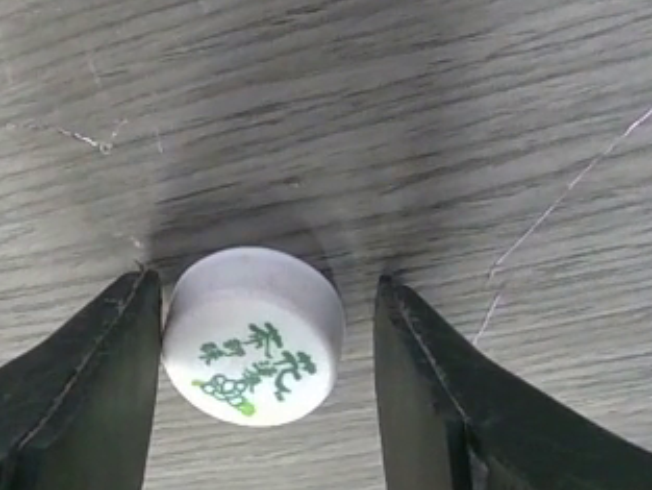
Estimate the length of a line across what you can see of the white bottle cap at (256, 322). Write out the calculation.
Physical size ≈ 3.0 cm
Edge pixels: (235, 421), (272, 250)
Size in pixels = √((272 − 235)² + (421 − 250)²) = 175 px
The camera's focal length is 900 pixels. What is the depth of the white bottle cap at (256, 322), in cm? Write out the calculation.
Depth = focal length × physical size ÷ size in pixels = 900 × 3.0 ÷ 175 = 15.4 cm
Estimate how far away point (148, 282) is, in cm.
14.4
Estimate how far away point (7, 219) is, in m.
0.152
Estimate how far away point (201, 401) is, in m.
0.152
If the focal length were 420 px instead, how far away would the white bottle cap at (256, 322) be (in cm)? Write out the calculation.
Depth = focal length × physical size ÷ size in pixels = 420 × 3.0 ÷ 175 = 7.2 cm
